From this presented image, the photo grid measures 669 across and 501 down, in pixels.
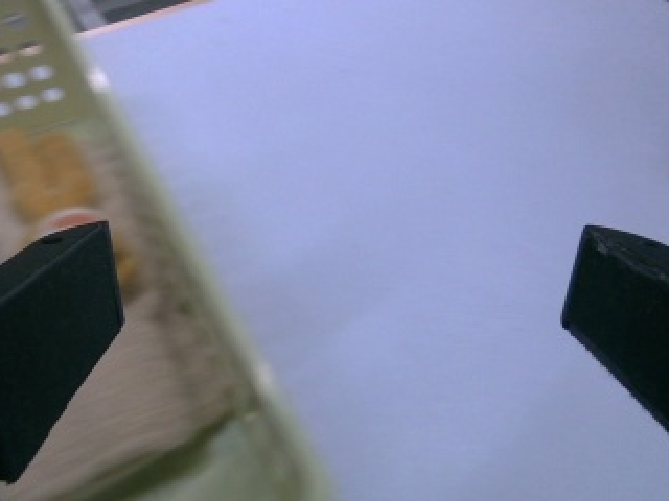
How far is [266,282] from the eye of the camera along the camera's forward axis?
0.244 metres

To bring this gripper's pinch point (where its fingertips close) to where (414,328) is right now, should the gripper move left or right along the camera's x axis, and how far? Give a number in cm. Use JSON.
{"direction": "right", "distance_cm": 3.8}

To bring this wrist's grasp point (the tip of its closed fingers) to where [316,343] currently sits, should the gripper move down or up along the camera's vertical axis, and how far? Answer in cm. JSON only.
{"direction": "down", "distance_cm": 4.5}

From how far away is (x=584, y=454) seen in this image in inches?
8.63

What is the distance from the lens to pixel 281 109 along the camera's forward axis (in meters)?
0.319

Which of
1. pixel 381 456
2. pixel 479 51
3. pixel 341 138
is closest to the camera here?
pixel 381 456

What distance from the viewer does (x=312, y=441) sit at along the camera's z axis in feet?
0.670

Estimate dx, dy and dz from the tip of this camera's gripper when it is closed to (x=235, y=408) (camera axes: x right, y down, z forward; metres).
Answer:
(-0.049, 0.068, 0.087)

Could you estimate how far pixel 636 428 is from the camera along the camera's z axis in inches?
9.05

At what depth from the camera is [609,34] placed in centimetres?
43.0

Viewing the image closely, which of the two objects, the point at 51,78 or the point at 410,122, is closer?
the point at 51,78

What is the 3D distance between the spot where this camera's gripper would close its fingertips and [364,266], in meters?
0.147

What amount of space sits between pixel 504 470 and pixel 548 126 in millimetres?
250

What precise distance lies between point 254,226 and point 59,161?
11.4 cm

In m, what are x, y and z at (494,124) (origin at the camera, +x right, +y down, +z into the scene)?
(0.118, -0.093, 0.340)

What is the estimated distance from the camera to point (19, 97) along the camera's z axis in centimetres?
25.6

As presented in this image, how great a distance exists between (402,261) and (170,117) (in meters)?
0.181

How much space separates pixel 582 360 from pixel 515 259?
6.5 cm

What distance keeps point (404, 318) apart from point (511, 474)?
8.6 cm

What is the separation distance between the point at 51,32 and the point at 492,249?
0.918ft

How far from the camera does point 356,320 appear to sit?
240 mm

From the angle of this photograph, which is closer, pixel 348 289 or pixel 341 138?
pixel 348 289

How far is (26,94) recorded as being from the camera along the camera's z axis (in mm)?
256

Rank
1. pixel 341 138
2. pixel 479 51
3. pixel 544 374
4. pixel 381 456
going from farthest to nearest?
pixel 479 51
pixel 341 138
pixel 544 374
pixel 381 456

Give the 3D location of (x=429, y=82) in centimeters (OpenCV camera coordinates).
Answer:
(7.4, -13.1, 35.7)

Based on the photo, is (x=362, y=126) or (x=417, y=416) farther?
(x=362, y=126)

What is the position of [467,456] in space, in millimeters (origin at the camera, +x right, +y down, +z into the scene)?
(61, 95, 211)
